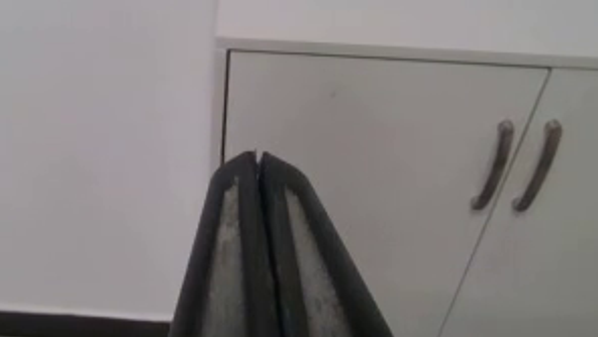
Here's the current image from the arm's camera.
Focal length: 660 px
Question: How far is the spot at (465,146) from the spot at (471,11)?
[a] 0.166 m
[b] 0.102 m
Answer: b

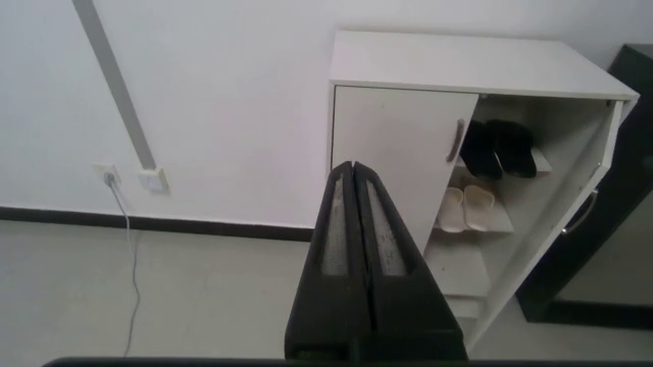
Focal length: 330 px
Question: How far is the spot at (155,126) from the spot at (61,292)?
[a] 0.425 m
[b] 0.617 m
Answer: b

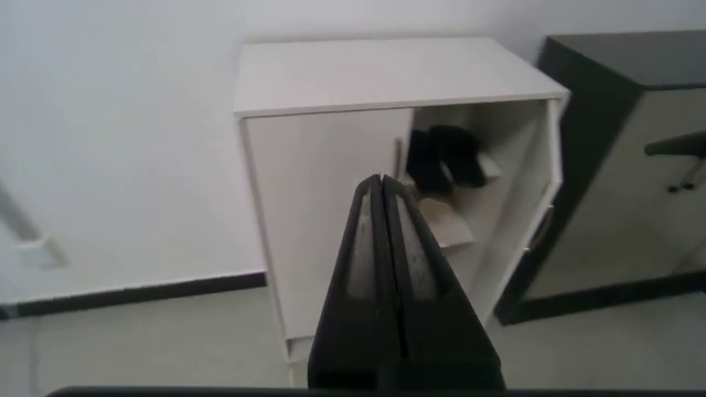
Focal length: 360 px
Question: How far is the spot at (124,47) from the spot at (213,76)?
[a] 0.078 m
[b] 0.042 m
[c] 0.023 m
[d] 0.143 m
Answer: d

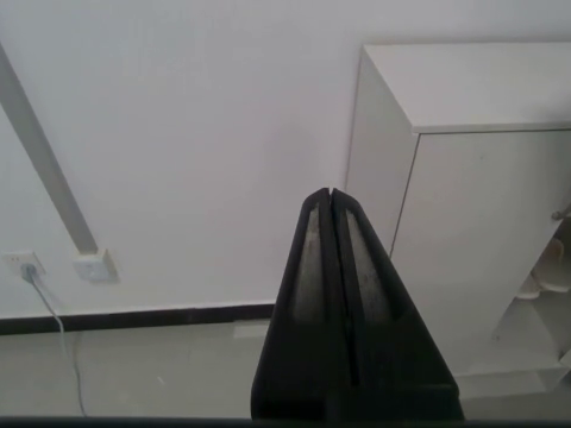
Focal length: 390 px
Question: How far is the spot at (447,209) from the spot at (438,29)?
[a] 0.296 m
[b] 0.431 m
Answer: a

